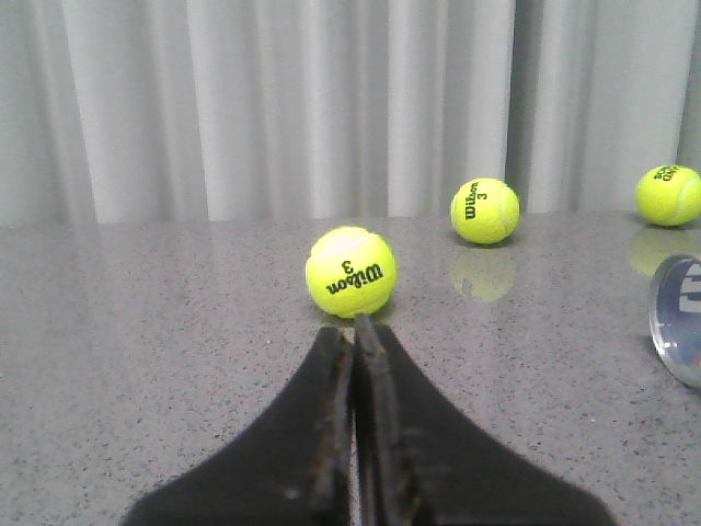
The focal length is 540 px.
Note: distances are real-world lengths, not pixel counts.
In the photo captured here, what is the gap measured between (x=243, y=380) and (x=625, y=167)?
0.561 metres

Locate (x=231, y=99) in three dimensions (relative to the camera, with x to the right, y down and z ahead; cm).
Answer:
(-14.3, -16.6, 64.2)

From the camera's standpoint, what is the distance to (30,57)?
63.7 centimetres

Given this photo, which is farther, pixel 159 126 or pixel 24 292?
pixel 159 126

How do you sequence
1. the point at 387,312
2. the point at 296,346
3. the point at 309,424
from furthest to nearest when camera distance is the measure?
the point at 387,312 → the point at 296,346 → the point at 309,424

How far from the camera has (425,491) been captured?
61mm

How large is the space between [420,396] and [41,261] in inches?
23.20

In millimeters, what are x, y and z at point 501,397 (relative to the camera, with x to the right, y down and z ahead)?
(84, 89, 302)

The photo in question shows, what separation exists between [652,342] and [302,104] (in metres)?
0.446

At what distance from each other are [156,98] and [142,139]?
0.174ft

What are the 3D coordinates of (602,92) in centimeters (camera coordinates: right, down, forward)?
(30.5, -17.7, 65.6)

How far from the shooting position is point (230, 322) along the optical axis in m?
0.407

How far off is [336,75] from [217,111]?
148mm

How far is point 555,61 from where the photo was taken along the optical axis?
24.60 inches

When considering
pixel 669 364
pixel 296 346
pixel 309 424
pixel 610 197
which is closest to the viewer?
pixel 309 424

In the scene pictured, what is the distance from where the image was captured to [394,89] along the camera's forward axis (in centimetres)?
63.8

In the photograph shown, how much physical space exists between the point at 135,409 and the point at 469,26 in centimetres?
52.8

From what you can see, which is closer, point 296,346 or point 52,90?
point 296,346

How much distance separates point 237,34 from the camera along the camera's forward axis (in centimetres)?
62.4

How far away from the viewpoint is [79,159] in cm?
66.2

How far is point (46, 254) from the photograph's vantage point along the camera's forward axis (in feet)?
1.952

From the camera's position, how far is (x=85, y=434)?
11.32 inches
